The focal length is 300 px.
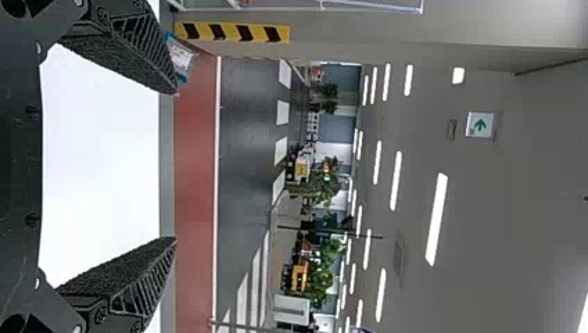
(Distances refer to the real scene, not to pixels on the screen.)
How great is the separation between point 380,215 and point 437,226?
3629 mm

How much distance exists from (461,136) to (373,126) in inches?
241.62

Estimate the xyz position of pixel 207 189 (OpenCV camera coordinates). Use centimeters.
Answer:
(-84.7, 23.6, 293.0)

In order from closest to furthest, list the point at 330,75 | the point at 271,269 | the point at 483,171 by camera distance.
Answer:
the point at 483,171 → the point at 271,269 → the point at 330,75

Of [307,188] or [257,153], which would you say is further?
[307,188]

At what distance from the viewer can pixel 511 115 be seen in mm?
2599

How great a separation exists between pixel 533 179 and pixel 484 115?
762 mm

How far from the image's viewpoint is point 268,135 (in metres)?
5.854

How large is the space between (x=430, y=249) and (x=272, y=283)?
15.379 ft

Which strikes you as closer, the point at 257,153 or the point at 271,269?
the point at 257,153

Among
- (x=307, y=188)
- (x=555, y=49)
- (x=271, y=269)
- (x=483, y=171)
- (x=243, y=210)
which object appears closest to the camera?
(x=555, y=49)

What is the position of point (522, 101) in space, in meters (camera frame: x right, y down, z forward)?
(1.898, -0.527, 2.476)

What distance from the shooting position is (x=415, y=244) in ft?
15.983

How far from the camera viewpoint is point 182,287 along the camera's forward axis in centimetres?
253.6

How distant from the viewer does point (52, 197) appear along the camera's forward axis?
0.332m

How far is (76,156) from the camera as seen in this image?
360 mm

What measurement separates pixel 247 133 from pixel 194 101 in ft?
5.906

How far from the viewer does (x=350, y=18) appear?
189.4cm

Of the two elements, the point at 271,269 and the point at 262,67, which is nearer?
the point at 262,67

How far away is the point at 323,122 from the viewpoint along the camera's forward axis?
13.225m

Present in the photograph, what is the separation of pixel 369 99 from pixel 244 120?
7.819 m

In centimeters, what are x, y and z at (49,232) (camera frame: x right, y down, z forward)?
(-27.3, 7.5, 33.1)

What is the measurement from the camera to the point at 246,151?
4307mm
